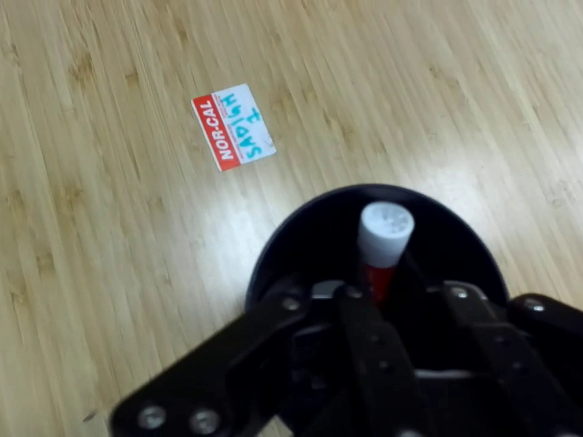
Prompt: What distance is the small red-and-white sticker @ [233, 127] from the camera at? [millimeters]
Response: 275

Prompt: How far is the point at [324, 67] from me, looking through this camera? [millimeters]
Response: 295

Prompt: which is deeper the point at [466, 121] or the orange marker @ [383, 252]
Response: point at [466, 121]

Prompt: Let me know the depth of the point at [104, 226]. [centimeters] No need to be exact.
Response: 25

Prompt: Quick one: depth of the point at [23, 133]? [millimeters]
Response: 258

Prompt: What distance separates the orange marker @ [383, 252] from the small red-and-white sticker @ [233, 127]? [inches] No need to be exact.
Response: 6

